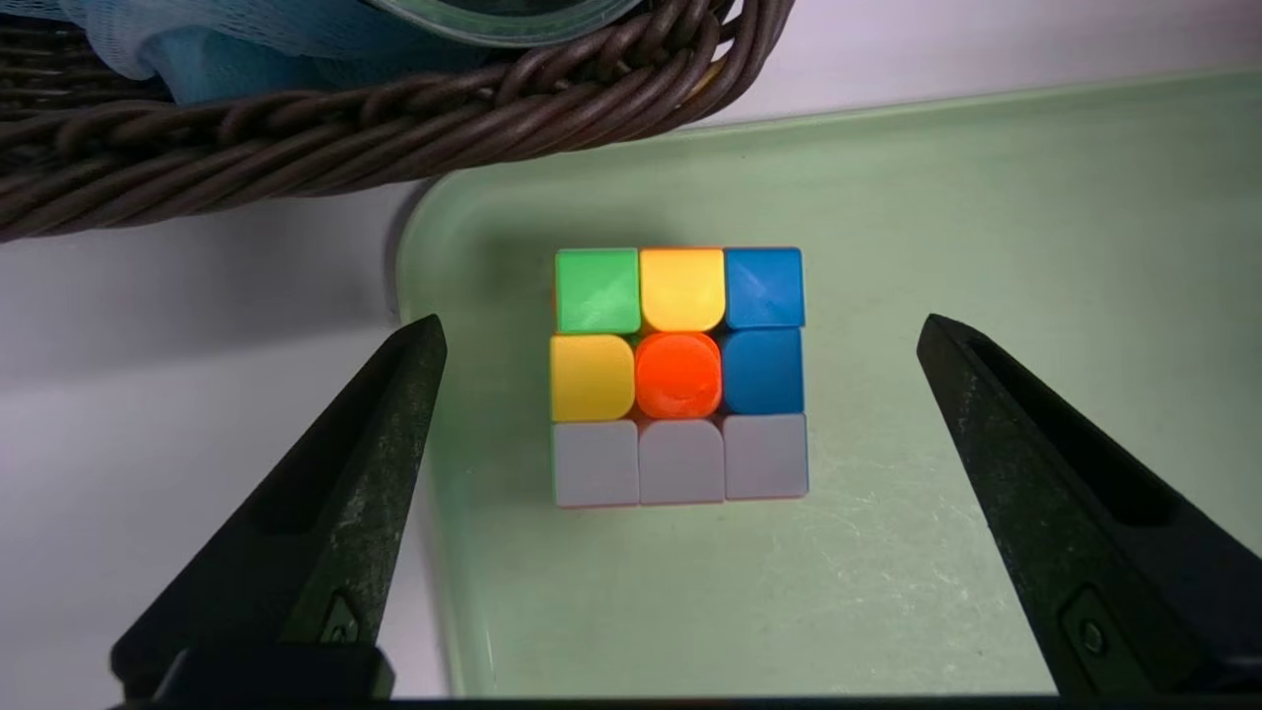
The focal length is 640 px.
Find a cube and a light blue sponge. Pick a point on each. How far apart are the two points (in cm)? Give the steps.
Cube: at (679, 375), depth ≈ 13.9 cm
Light blue sponge: at (198, 49), depth ≈ 12.3 cm
Offset in the image plane ≈ 11.5 cm
Depth offset = 13.9 - 12.3 = 1.6 cm
Distance = √(offset in the image plane² + depth offset²) = √(11.5² + 1.6²) = 11.6 cm
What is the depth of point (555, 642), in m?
0.190
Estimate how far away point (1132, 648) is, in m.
0.068
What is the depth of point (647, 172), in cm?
19.8
